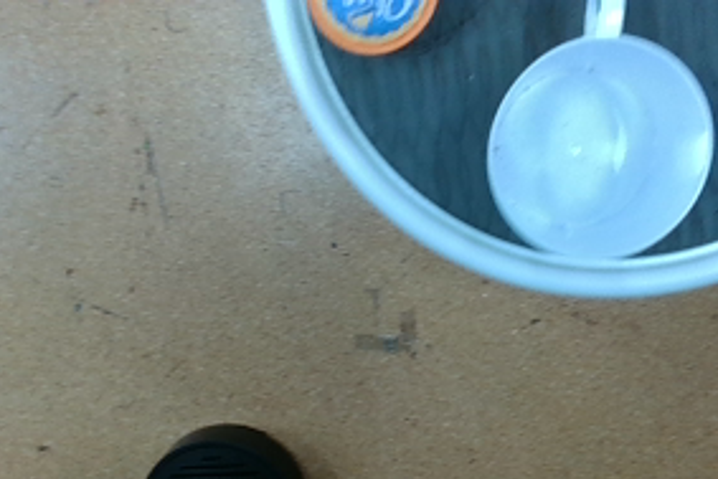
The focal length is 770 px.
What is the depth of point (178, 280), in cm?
55.8
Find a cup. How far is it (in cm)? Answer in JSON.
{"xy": [600, 145], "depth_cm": 32.4}
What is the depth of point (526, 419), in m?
0.561
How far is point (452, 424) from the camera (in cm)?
56.7
